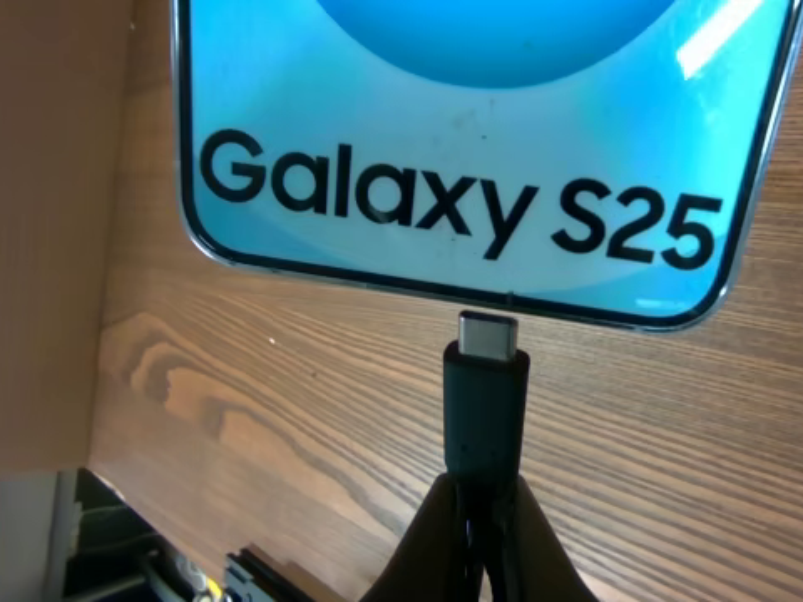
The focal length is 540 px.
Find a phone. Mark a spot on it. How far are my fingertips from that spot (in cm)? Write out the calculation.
Where the fingertips would meet: pixel (480, 498), depth ≈ 9.5 cm
Phone: pixel (496, 153), depth ≈ 6.3 cm
Ahead = object depth - fingertip depth = 6.3 - 9.5 = -3.2 cm
Right of the fingertips ≈ 0.2 cm
Down from the fingertips ≈ -5.2 cm
Total distance = sqrt(ahead^2 + right^2 + down^2) = sqrt((-3.2)^2 + 0.2^2 + (-5.2)^2) = 6.1 cm
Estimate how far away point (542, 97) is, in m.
0.06
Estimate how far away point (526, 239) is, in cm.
6.6
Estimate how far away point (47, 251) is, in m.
0.68
